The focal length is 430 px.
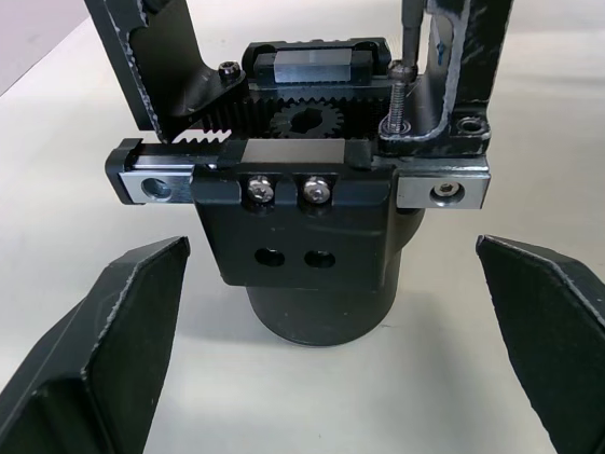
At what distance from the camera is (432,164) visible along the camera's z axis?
79mm

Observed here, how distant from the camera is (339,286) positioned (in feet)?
0.29

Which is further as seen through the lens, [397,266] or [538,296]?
[397,266]

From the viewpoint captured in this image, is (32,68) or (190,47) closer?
(190,47)

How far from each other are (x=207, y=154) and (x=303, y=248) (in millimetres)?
28

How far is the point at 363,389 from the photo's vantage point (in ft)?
0.35

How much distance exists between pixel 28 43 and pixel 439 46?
0.951 ft

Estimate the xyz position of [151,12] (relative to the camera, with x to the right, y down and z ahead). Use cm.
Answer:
(-2.5, -3.6, 7.0)

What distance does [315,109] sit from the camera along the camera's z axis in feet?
0.33

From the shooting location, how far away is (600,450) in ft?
0.21

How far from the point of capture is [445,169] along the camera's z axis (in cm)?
7.9

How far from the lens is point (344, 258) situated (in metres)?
0.08

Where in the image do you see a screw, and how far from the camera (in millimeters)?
(396, 94), 80 millimeters

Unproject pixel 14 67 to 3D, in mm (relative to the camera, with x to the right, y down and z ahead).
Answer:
(-173, -96, 251)

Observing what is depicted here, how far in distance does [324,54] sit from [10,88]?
227 millimetres

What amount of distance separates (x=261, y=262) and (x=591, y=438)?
6.3 cm

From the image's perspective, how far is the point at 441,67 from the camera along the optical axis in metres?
0.07
